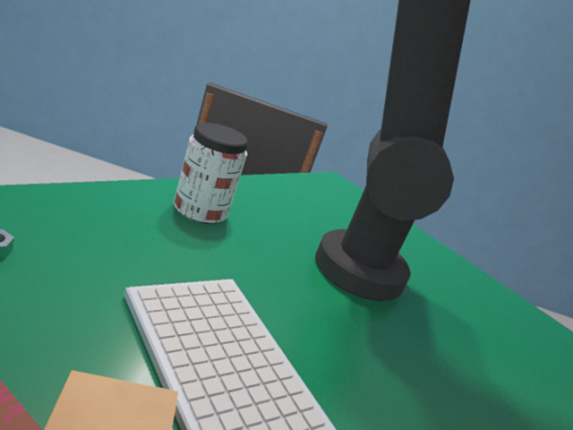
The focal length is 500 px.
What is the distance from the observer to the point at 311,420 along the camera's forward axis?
0.444 m

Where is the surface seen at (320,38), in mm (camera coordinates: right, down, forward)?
(165, -869, 2443)

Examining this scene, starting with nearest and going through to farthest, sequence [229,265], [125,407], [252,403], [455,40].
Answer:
[125,407] → [252,403] → [455,40] → [229,265]

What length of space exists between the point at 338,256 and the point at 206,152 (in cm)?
23.2

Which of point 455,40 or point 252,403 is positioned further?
point 455,40

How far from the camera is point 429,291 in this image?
2.508 ft

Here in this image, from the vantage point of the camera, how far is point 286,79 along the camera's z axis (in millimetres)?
2539

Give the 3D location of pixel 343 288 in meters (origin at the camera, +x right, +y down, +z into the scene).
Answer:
(0.078, 0.100, 0.684)

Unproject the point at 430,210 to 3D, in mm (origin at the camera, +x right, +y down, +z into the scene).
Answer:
(182, -5, 630)

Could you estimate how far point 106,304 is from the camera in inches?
20.25

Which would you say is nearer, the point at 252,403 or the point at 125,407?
the point at 125,407

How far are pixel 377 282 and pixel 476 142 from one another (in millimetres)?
2159

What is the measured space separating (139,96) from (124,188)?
6.767 ft

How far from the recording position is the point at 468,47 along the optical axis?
7.886ft

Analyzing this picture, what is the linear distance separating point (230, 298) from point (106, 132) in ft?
7.979

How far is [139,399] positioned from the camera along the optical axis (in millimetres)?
381

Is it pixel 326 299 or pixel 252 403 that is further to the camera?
pixel 326 299

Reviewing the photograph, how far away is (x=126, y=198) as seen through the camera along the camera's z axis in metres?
0.718

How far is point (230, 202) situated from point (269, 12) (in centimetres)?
193.9

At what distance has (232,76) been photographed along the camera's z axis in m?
2.557

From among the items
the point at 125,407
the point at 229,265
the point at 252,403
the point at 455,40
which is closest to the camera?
the point at 125,407

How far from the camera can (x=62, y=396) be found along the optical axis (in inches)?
14.23

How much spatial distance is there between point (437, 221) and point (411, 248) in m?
2.010
